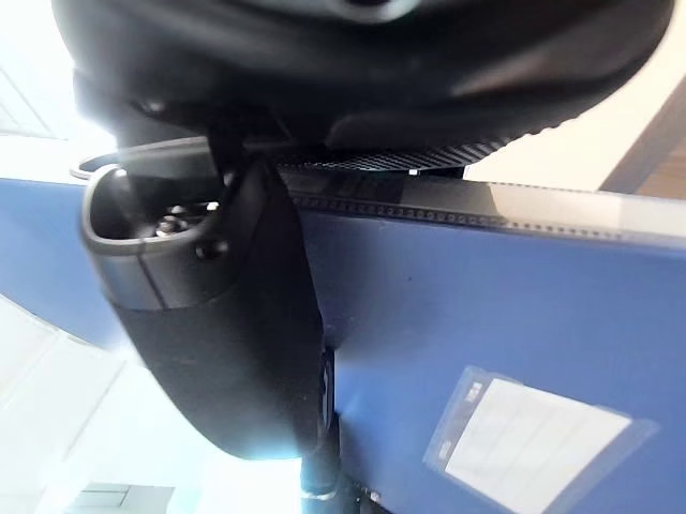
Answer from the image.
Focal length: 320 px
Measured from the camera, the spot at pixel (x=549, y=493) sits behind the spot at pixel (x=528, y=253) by 7.1 centimetres.
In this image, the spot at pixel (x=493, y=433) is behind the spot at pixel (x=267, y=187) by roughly 6.2 centimetres.
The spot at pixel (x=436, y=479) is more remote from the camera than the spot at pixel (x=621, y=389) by 7.6 centimetres.
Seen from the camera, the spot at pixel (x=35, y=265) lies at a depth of 14.9 centimetres.
